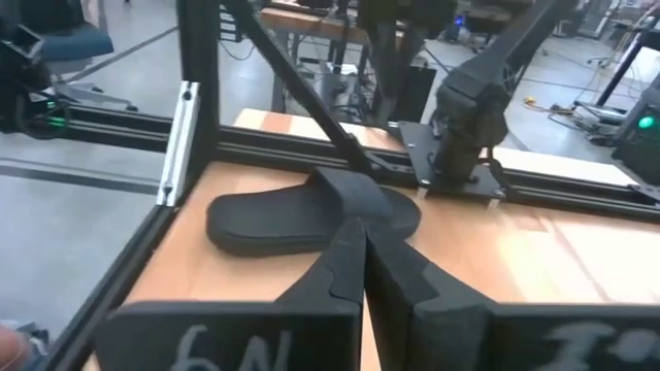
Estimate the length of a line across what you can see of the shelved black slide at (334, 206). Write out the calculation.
Physical size ≈ 22.5 cm
Opposite edges: (206, 226), (405, 196)
Apparent size = √((405 - 206)² + (226 - 196)²) = 201 px
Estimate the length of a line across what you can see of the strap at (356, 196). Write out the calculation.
Physical size ≈ 8.7 cm
Opposite edges: (323, 167), (383, 219)
Apparent size = √((383 - 323)² + (219 - 167)²) = 79 px
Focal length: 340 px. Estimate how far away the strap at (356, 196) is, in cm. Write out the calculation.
Depth = focal length · physical size / apparent size = 340 · 8.7 / 79 = 37.4 cm
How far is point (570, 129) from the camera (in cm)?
327.2
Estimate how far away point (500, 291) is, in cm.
34.9
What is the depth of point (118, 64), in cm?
277.6
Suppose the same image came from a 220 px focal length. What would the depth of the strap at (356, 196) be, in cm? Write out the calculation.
Depth = focal length · physical size / apparent size = 220 · 8.7 / 79 = 24.2 cm
